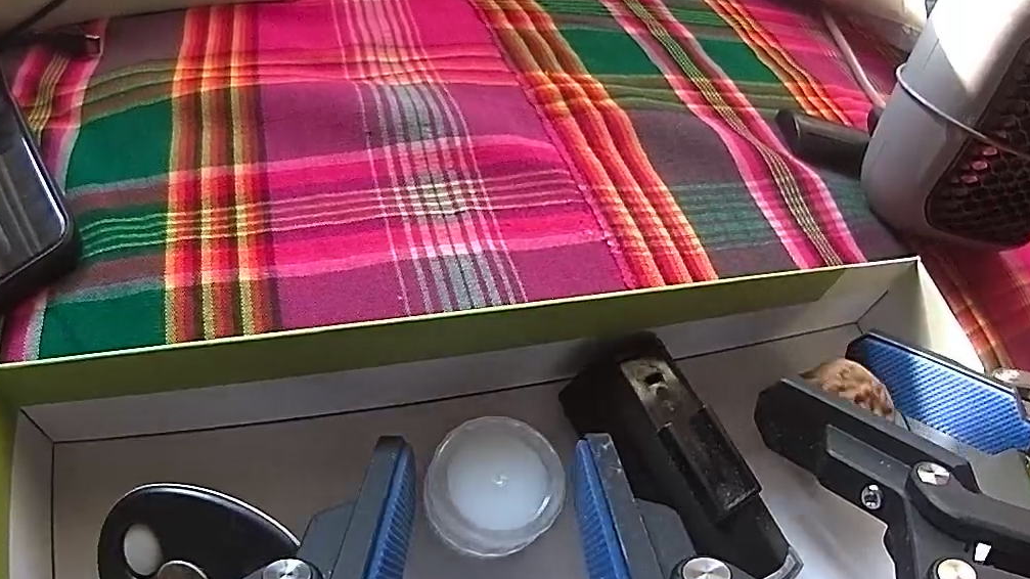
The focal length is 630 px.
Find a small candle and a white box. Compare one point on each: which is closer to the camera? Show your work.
Small candle: at (494, 484), depth ≈ 11.9 cm
White box: at (13, 520), depth ≈ 9.1 cm
Compare the depths: 9.1 < 11.9
Closer to the camera: white box
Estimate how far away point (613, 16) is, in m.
0.278
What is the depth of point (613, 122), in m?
0.221
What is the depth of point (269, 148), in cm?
18.3
